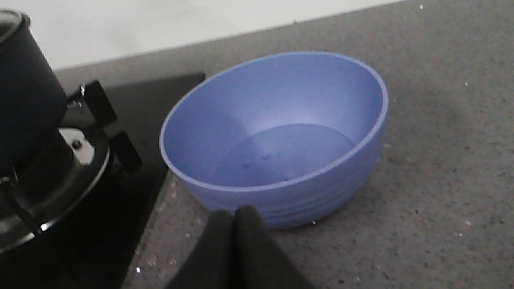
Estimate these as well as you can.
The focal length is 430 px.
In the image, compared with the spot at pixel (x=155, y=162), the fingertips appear lower.
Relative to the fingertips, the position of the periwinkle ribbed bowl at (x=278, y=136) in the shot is higher.
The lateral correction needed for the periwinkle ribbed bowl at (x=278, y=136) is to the right.
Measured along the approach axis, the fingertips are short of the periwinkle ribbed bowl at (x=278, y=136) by 22.6 centimeters.
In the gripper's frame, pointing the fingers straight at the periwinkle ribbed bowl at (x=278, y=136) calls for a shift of 3.8 centimeters right and 6.2 centimeters down.
